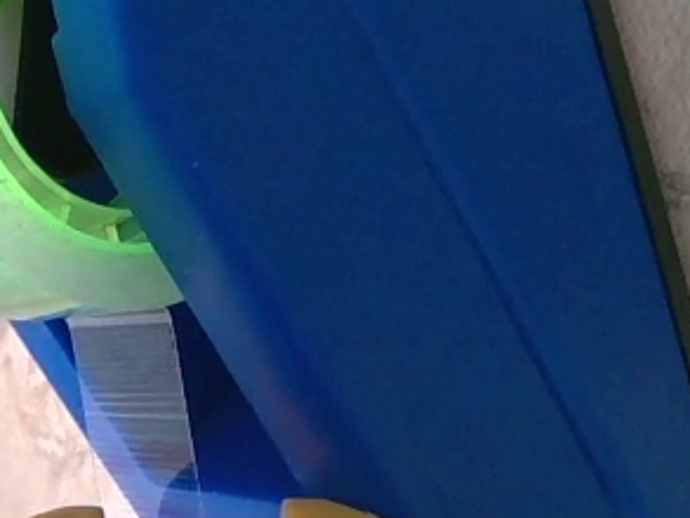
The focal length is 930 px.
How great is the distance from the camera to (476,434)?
3.62 inches

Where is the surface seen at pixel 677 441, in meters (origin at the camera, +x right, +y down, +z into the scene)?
(0.036, 0.020, 0.110)

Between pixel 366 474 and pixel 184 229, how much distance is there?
0.028 m

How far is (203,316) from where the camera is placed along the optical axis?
0.275 ft

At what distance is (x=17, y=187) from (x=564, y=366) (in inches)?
2.24

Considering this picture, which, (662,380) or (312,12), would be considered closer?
(312,12)

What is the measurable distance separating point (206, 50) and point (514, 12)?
0.039m

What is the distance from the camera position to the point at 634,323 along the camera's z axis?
0.107 metres

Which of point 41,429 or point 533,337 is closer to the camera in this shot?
point 533,337

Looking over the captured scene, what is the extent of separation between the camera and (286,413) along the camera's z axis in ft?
0.280

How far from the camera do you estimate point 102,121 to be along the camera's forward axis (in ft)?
0.251

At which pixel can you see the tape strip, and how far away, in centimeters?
(147, 399), 9.1 centimeters

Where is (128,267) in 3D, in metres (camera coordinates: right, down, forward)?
(-0.020, 0.001, 0.085)

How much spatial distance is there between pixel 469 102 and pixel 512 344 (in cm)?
2.4

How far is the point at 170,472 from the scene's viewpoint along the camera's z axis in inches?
3.62

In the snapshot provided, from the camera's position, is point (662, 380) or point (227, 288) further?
point (662, 380)

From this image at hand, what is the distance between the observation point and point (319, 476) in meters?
0.089

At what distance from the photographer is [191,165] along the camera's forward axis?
0.246 feet
